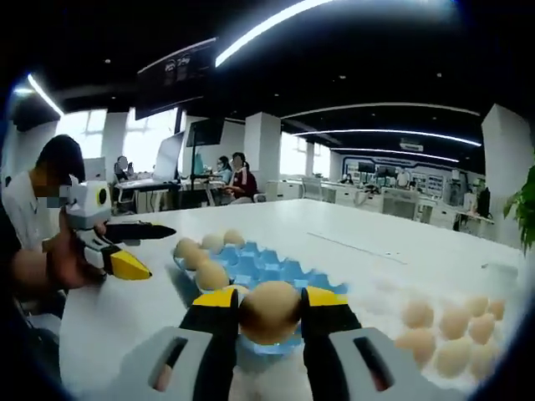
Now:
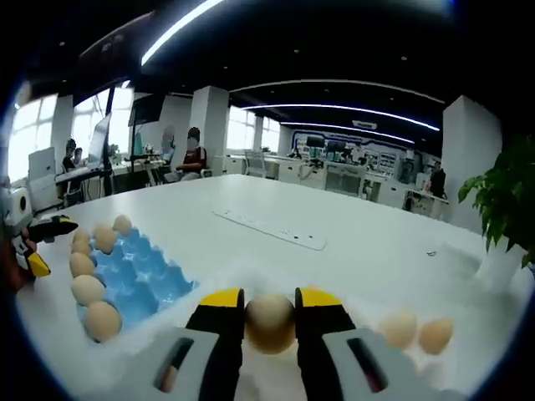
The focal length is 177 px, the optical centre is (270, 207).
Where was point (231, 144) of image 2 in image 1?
[284, 169]
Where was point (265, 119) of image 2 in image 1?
[316, 145]
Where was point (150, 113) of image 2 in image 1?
[208, 136]
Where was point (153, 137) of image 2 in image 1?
[211, 159]
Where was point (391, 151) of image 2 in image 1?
[438, 173]
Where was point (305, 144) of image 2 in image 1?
[356, 169]
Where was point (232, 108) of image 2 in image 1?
[284, 134]
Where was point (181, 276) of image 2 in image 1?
[327, 282]
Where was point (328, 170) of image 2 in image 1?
[384, 196]
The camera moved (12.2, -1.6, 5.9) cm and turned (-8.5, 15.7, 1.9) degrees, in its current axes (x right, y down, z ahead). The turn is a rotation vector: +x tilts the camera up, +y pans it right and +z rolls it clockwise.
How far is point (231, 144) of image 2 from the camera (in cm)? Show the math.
Same point in image 1: (284, 169)
Lens distortion: small
With the camera's turn undone = (284, 169) rotated by (8.5, -15.7, -1.9) degrees = (233, 140)
Disparity in y = 140 - 144 = -4 px, too small to triangulate
Depth ≈ 547.0 cm
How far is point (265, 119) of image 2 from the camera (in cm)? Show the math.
Same point in image 1: (316, 145)
Lens distortion: too large to triangulate
Depth ≈ 579.2 cm
